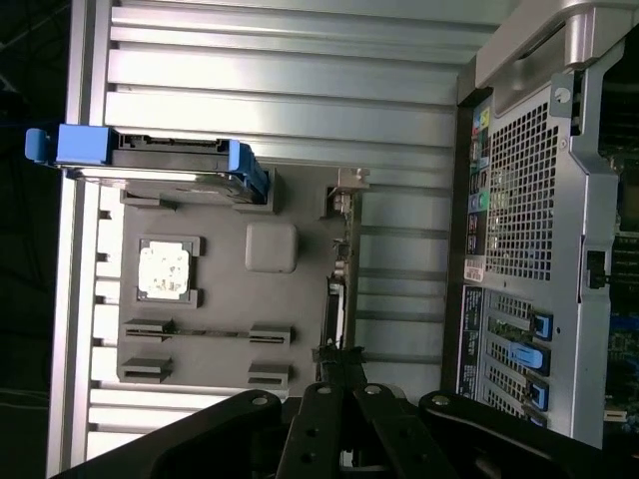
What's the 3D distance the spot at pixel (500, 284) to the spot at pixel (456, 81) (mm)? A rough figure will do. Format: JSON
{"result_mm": 200}

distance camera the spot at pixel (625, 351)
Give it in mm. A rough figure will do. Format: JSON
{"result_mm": 355}

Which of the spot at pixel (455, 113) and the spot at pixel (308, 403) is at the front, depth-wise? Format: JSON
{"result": "spot at pixel (308, 403)"}

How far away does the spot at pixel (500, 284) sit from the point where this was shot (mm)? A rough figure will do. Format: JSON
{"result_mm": 287}

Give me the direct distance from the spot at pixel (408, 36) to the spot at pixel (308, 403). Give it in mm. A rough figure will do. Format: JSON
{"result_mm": 368}

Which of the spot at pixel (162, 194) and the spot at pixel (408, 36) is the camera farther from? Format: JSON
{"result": "spot at pixel (408, 36)"}

